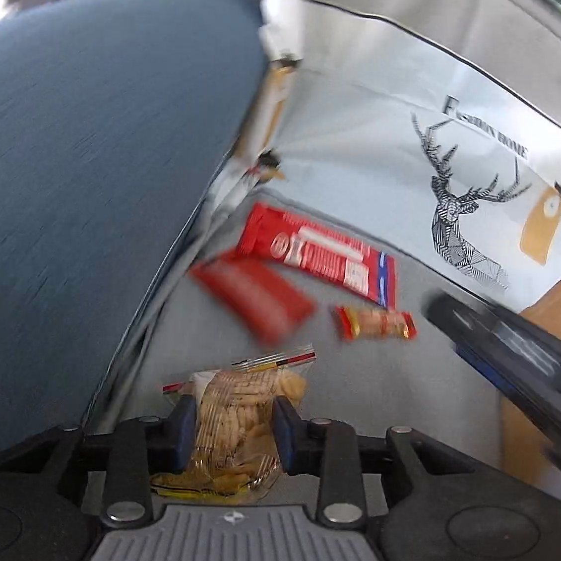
<question>To bring the plain red packet to the small red-and-gold cracker pack near (x=376, y=323), is the motion to the right or to the left in the image?</question>
<answer>right</answer>
<question>Is the width of the small red-and-gold cracker pack near (x=376, y=323) under 50 millimeters? (yes/no)</question>
<answer>yes</answer>
